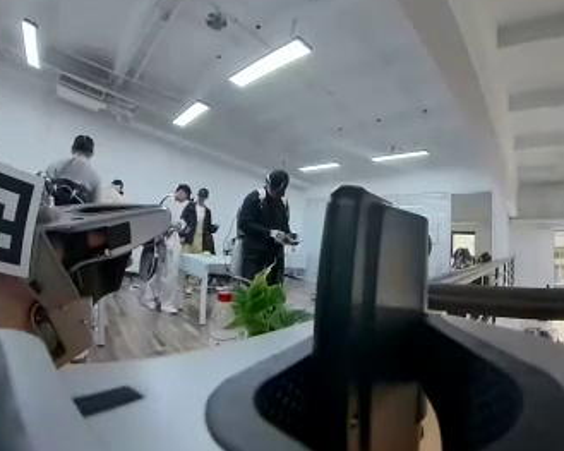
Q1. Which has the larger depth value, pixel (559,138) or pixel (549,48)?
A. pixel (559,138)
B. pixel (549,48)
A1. A

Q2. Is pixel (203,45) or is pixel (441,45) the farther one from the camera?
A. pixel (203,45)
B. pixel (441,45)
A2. A

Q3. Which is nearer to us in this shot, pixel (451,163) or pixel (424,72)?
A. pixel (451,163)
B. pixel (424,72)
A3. B

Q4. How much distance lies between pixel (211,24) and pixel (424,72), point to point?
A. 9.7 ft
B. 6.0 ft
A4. A

